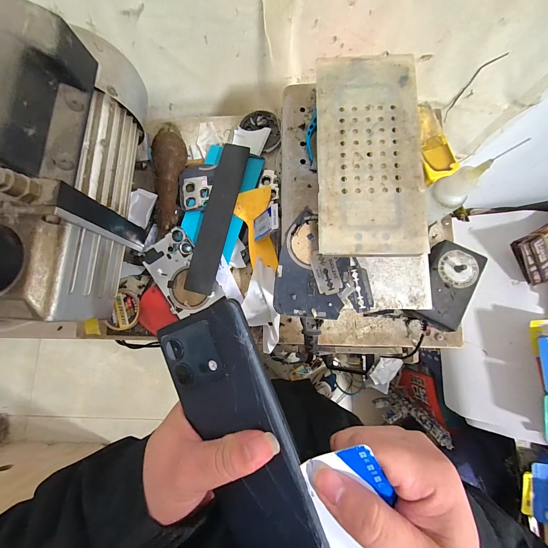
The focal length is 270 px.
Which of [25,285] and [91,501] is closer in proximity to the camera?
[91,501]

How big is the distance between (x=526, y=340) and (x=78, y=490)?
2.925ft

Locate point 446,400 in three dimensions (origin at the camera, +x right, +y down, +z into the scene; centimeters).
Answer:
(52.2, 38.3, 80.3)

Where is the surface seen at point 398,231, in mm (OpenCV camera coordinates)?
(92, -31, 197)

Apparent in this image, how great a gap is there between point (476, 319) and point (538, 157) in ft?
1.398

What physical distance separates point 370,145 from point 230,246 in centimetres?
18.3

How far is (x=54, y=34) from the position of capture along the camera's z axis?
0.205 m

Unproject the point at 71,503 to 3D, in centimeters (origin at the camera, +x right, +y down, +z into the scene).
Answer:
(-13.0, 14.8, 17.1)

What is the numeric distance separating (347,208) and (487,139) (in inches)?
19.34

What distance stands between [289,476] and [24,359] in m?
1.764

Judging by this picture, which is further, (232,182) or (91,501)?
(232,182)

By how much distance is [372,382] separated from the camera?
1.033 m

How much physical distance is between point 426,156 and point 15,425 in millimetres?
1912

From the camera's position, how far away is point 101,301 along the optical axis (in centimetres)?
26.0

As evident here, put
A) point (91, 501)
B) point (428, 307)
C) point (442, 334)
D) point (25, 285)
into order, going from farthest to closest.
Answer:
point (442, 334)
point (428, 307)
point (25, 285)
point (91, 501)

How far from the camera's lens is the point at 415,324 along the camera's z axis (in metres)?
0.310

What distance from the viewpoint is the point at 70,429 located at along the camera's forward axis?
127.5cm

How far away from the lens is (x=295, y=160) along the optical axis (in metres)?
0.269

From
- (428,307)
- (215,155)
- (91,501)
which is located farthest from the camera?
(215,155)

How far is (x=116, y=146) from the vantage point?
0.876ft

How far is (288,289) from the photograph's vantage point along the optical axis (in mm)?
246

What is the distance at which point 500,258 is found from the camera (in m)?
0.714
